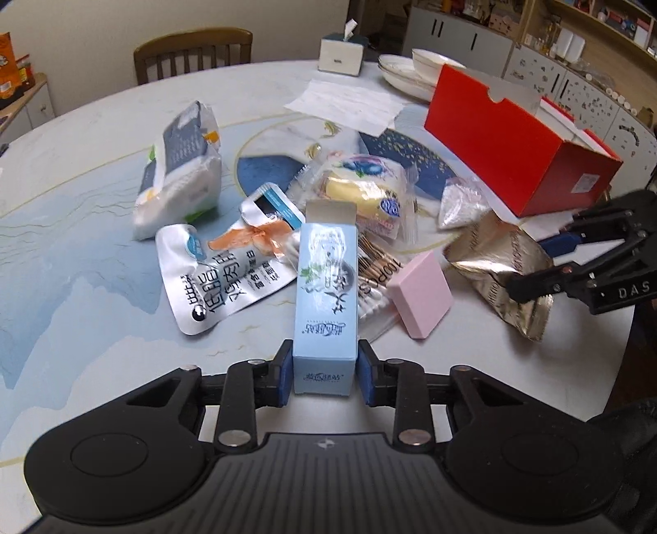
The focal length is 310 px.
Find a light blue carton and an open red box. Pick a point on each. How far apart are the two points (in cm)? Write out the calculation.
Light blue carton: at (326, 296), depth ≈ 14.2 cm
Open red box: at (517, 143), depth ≈ 26.6 cm
Offset across the image ≈ 25.9 cm
Depth offset = 26.6 - 14.2 = 12.4 cm
Straight-line distance = sqrt(offset across the image^2 + depth offset^2) = sqrt(25.9^2 + 12.4^2) = 28.7 cm
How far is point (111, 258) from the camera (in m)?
0.198
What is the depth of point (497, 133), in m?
0.289
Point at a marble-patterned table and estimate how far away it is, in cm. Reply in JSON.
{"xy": [82, 246], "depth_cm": 20.0}
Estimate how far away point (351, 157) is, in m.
0.236
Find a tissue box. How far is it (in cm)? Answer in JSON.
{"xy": [343, 54], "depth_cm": 49.5}
